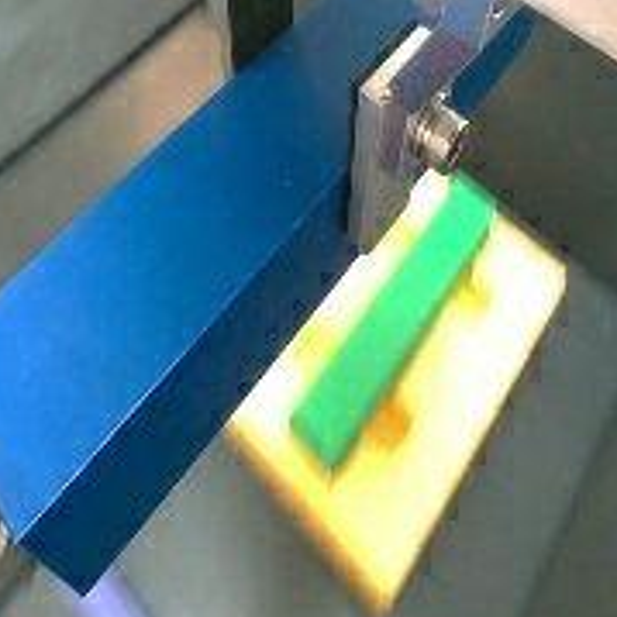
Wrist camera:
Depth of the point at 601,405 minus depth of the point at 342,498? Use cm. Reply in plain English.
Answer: Close to 9.1 centimeters.
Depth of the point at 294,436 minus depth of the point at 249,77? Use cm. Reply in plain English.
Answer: Close to 21.6 centimeters.
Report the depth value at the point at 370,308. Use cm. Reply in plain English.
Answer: It's roughly 37.6 centimeters from the lens.
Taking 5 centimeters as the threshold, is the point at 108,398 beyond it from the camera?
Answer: Yes
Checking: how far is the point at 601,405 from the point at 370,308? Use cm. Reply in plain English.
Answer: Somewhere around 21.0 centimeters.
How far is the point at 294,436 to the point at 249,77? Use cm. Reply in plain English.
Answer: It's about 24.1 centimeters.
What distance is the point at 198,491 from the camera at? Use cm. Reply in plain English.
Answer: Roughly 40.3 centimeters.
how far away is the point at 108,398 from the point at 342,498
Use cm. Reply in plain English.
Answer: Roughly 27.3 centimeters in a straight line.
